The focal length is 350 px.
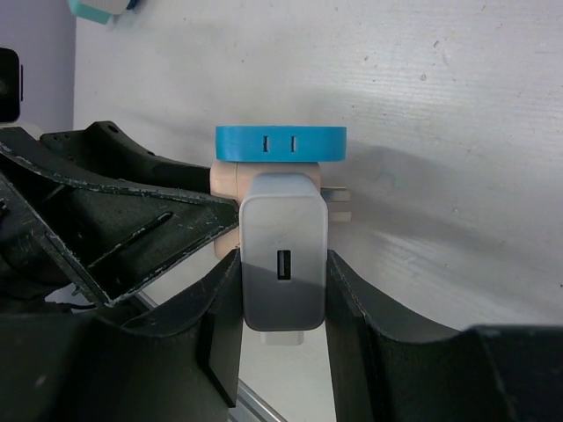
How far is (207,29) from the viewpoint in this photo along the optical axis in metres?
0.32

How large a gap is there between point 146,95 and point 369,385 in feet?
1.38

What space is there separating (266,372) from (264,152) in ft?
0.75

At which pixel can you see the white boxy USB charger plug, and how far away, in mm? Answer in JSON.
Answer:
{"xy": [283, 233], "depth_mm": 124}

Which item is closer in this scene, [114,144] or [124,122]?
[114,144]

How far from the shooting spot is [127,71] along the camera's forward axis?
42.3 centimetres

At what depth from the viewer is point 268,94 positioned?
0.28 m

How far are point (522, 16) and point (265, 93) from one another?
17.6cm

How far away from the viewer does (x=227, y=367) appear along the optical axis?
9.6 cm

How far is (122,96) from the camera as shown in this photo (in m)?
0.44

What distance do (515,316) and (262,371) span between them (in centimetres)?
21.5

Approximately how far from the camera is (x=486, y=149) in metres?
0.18

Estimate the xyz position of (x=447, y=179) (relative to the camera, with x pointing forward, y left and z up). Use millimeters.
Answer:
(199, -92, 21)

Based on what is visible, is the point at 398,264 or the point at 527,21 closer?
the point at 527,21

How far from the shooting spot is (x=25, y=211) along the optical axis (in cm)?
16.0

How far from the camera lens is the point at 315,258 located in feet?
0.41

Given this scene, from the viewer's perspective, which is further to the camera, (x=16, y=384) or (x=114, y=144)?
(x=114, y=144)

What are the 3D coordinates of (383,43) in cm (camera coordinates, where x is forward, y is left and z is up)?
(21.6, -6.0, 10.9)
